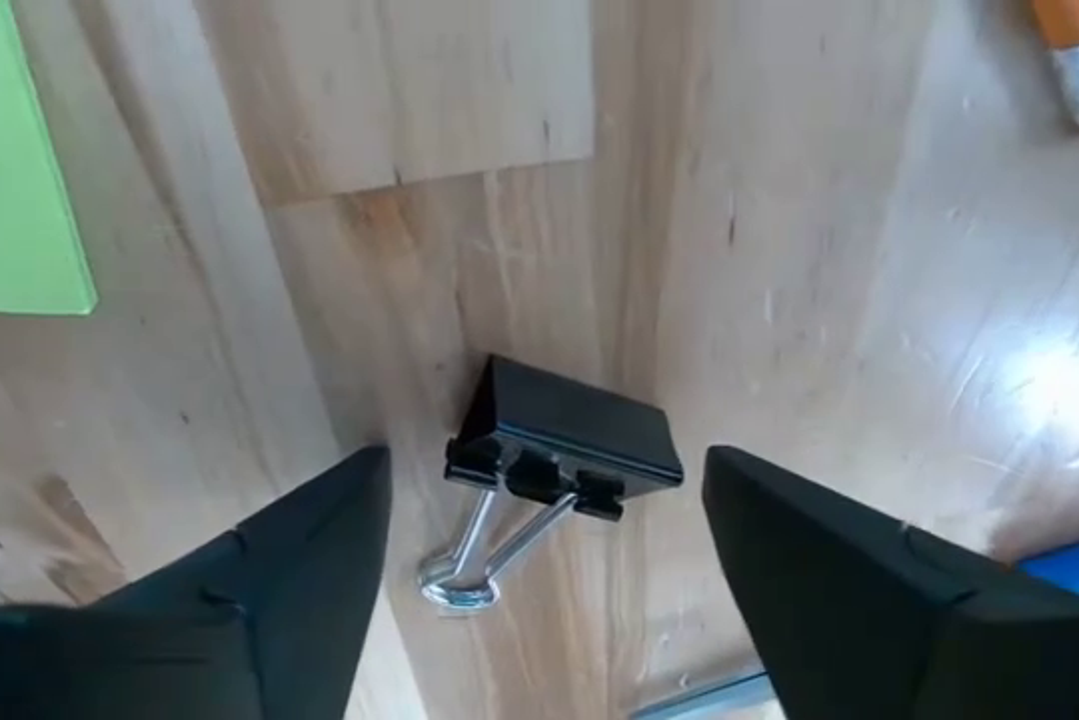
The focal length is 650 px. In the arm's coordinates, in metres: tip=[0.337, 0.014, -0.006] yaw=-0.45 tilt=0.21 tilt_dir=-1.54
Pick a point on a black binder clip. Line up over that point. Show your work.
Black binder clip: pixel (564, 459)
Where the gripper would land: (558, 470)
Gap right in the image ~ -0.001 m
Gap up in the image ~ 0.011 m
Image right, in the arm's axes = (cos(yaw), sin(yaw)) = (cos(-0.45), sin(-0.45)) = (0.900, -0.435)
Image up, in the arm's axes = (-sin(yaw), cos(yaw)) = (0.435, 0.900)
Move = gap right * image right + gap up * image up = -0.001 * (0.900, -0.435) + 0.011 * (0.435, 0.900) = (0.004, 0.010) m
New position = tip + move = (0.337, 0.014) + (0.004, 0.010) = (0.341, 0.024) m
Distance to move = sqrt(0.004**2 + 0.010**2) = 0.011 m
Lined up before moving (within 0.02 m)? 0.011 < 0.02, so yes
